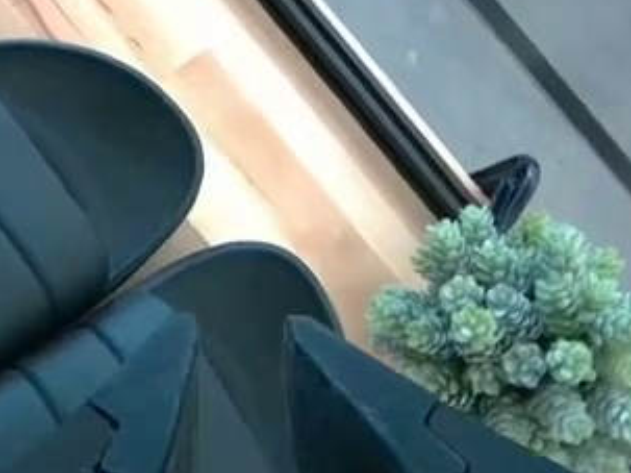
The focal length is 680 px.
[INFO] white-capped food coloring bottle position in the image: No white-capped food coloring bottle visible.
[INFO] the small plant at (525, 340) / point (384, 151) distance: 18cm.
